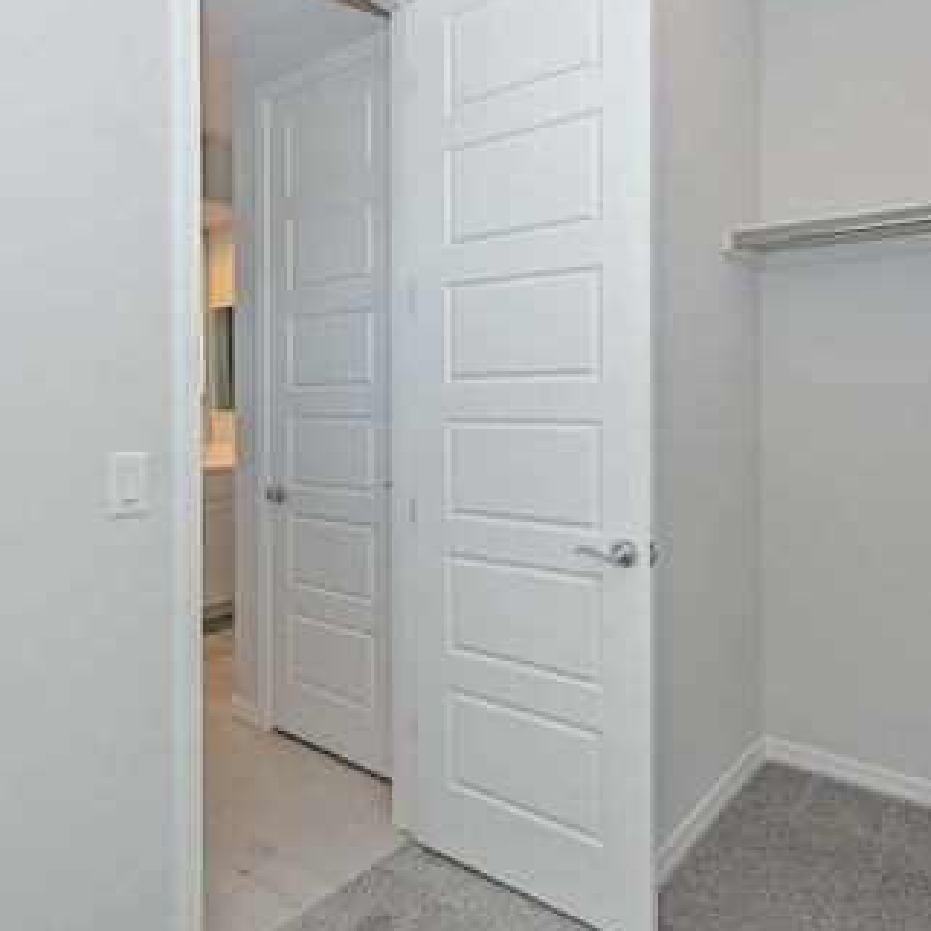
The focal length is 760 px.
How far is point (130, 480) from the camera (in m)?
1.454
